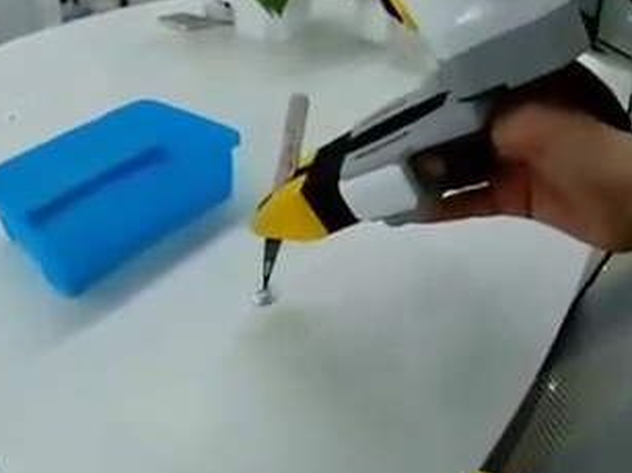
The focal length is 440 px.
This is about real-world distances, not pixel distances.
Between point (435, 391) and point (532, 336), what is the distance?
3.58 inches

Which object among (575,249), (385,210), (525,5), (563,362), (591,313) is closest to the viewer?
(525,5)

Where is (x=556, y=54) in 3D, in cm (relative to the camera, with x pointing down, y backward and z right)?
(-6.5, -13.0, 8.9)

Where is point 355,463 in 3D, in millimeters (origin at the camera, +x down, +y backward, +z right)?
(108, -190, 23)

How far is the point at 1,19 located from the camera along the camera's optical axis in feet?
3.520

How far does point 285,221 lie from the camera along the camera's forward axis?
209mm

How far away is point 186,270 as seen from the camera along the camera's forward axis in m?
0.274

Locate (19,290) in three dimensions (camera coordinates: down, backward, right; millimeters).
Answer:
(35, -241, -197)

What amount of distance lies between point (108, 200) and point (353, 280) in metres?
0.201

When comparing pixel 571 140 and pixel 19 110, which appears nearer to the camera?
pixel 571 140

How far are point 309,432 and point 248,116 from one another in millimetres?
353

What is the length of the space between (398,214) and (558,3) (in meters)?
0.109

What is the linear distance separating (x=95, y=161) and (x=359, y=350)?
26.3 cm

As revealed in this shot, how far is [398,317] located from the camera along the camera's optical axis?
0.265 m

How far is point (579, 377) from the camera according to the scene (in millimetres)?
241

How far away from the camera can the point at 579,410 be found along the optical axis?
0.729 feet

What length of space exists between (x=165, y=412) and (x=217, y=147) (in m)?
0.185

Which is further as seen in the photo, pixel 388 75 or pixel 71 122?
pixel 388 75

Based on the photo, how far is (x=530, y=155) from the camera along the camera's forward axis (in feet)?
0.491

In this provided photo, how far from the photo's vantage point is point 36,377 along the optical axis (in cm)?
19.6

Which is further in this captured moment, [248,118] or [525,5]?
[248,118]

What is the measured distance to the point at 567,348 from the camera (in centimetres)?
25.8

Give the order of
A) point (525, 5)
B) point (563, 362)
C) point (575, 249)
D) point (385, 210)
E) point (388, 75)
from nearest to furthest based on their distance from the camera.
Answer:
point (525, 5) → point (385, 210) → point (563, 362) → point (575, 249) → point (388, 75)
